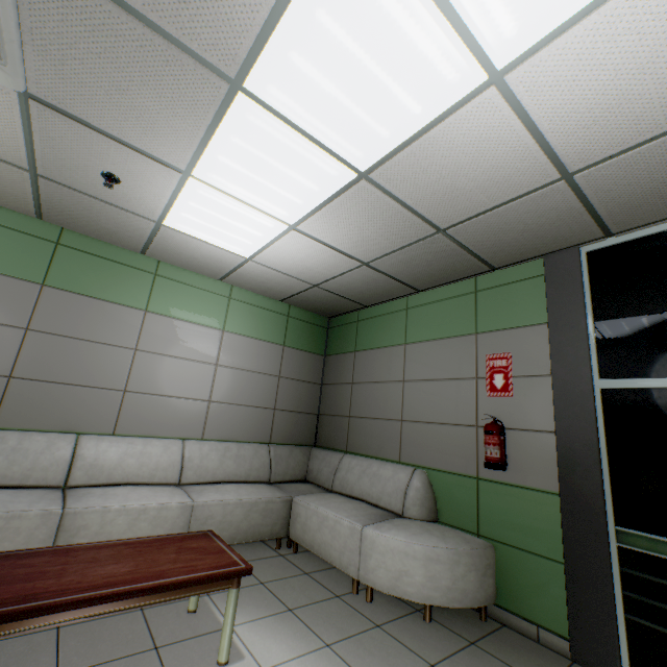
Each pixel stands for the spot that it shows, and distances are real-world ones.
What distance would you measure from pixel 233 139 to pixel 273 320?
3205 millimetres

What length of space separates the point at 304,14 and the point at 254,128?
76 centimetres

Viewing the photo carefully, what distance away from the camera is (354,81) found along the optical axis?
182cm

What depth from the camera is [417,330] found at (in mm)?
4363

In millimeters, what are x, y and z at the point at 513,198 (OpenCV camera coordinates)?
(1394, -1046, 2586)

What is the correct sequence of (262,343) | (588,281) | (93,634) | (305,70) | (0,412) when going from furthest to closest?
1. (262,343)
2. (0,412)
3. (588,281)
4. (93,634)
5. (305,70)

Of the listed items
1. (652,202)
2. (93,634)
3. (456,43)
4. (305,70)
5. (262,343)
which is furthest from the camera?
(262,343)

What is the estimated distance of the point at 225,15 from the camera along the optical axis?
1.58 m

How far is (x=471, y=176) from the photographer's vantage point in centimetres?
240

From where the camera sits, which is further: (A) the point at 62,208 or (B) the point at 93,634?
(A) the point at 62,208

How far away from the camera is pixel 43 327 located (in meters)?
3.53

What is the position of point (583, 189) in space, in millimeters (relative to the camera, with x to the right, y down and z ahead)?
(1798, -1040, 2402)

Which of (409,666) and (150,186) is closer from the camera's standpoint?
(409,666)

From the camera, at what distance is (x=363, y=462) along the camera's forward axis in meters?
4.29

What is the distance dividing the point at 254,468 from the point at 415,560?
7.92 feet

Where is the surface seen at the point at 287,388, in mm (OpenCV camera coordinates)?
(-731, 862, 5254)

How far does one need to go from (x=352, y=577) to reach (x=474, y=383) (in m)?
2.26

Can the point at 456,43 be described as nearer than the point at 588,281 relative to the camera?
Yes

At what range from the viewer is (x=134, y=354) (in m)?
4.02

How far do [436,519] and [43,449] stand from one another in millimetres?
3974

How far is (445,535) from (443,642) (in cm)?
73

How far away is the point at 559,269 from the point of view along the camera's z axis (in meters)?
3.17

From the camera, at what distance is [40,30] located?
1733 millimetres
